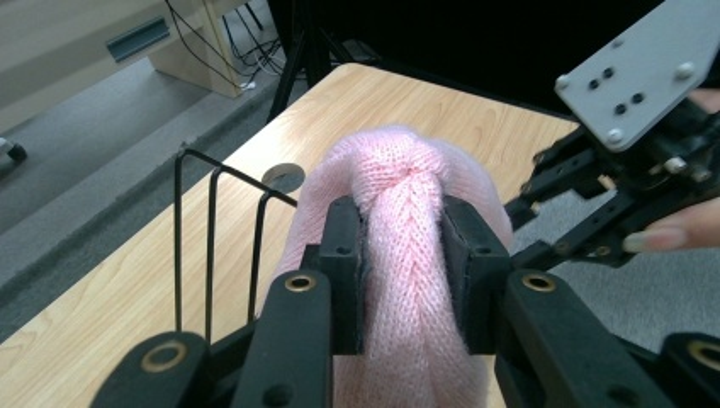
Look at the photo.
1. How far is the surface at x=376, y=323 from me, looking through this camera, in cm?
It's roughly 8.2 cm from the lens.
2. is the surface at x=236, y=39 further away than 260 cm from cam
No
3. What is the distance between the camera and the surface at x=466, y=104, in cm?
48.6 cm.
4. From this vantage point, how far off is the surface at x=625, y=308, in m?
The camera is 0.291 m from the surface at x=625, y=308.
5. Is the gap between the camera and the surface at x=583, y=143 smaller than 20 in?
Yes
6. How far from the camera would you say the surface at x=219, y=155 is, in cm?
It's about 134.2 cm away.
